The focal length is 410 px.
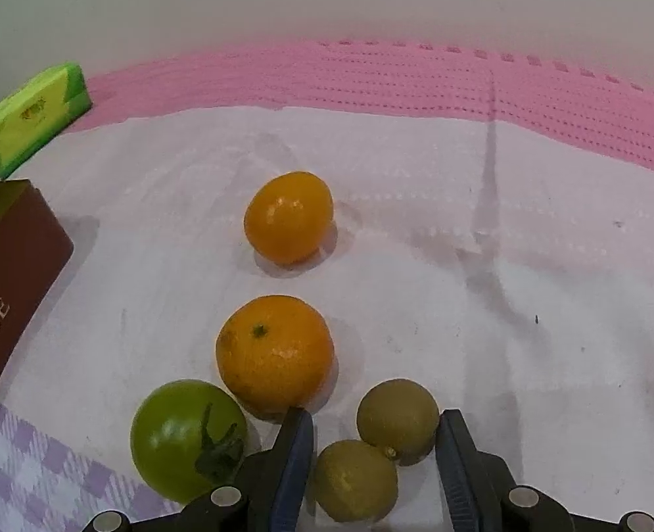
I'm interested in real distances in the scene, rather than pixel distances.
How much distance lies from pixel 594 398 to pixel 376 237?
11.1cm

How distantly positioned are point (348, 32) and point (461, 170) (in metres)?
0.242

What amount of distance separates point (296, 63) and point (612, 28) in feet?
0.968

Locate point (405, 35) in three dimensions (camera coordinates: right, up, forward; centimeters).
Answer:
(6.8, 22.4, 33.9)

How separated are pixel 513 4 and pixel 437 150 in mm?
213

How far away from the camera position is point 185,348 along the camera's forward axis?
0.498 feet

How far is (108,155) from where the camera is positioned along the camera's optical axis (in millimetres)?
278

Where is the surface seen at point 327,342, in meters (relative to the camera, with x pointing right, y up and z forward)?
(0.000, -0.024, 0.125)

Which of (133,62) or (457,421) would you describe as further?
(133,62)

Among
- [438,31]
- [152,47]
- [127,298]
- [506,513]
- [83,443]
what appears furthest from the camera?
[152,47]

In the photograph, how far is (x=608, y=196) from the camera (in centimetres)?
18.2

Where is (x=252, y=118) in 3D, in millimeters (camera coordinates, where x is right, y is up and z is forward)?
(-54, 105, 271)

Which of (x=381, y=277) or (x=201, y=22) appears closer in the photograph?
(x=381, y=277)

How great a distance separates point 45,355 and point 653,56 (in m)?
0.513

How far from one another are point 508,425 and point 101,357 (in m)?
0.162

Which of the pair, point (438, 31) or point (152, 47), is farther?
point (152, 47)

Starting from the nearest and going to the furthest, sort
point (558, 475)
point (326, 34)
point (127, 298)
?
point (558, 475) → point (127, 298) → point (326, 34)

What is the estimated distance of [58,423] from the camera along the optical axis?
0.438 feet

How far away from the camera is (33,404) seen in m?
0.141

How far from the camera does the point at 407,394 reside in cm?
11.0

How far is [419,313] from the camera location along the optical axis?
0.487 ft

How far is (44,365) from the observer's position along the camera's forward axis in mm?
155

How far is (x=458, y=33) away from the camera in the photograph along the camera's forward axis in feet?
1.059
